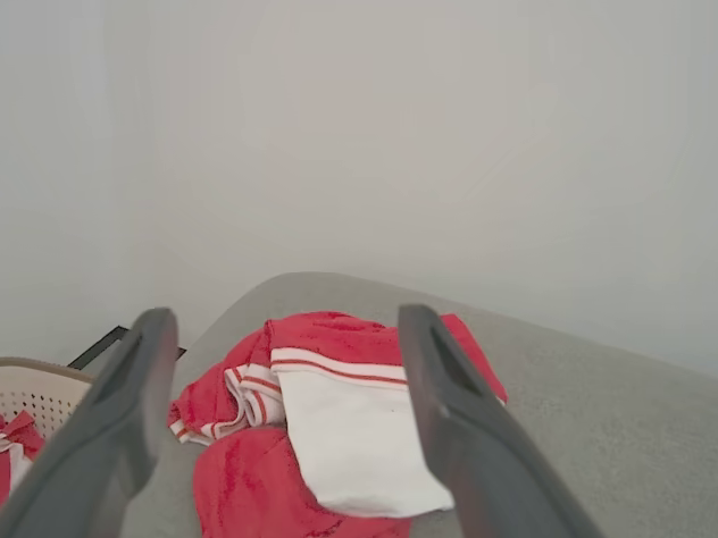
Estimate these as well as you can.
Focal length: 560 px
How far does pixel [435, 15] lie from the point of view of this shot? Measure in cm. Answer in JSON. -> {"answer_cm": 58.2}
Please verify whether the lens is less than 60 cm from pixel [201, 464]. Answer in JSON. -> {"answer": true}
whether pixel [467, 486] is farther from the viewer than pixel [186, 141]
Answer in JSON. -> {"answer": false}
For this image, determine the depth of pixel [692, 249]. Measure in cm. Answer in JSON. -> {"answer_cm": 62.7}
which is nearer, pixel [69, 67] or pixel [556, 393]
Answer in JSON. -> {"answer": "pixel [556, 393]"}
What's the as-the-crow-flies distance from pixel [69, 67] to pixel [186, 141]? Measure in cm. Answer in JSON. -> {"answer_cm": 18.0}
